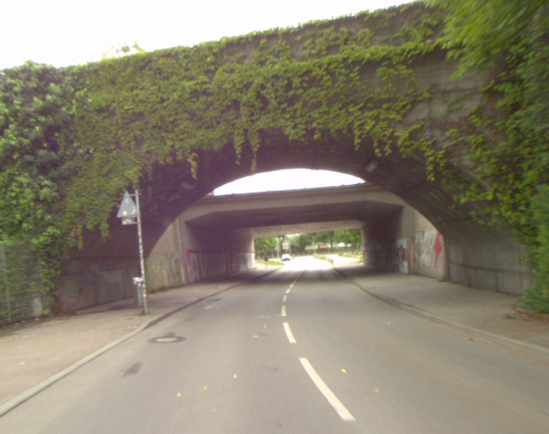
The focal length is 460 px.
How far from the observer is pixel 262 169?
67.1ft

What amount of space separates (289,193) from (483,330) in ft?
67.8

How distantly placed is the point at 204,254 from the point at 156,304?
56.4ft

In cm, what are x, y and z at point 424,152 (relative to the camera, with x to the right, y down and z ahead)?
(378, -163, 1356)

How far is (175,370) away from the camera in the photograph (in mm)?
7120

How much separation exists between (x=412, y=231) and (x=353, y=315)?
56.7ft

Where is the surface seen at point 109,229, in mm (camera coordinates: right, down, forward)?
(-5365, 369, 14190)

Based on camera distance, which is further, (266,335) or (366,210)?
(366,210)

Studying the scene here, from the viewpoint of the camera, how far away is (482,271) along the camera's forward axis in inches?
692

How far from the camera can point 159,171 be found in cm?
1482

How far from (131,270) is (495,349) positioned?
52.1 feet

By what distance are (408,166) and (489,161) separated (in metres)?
2.70

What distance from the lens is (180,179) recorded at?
16850 mm

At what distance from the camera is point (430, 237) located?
26072mm

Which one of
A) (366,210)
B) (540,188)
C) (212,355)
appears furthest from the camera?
(366,210)

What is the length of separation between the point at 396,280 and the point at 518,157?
47.5ft

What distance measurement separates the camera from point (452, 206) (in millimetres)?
16880

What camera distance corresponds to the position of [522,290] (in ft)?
47.1

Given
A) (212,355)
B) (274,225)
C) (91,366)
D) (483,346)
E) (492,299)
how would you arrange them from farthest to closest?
(274,225)
(492,299)
(483,346)
(212,355)
(91,366)

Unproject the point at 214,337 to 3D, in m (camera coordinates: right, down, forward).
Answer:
(-1.50, 2.83, 10.61)

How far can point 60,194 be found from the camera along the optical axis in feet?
46.3

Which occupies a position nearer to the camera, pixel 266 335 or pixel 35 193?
pixel 266 335

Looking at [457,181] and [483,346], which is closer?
[483,346]
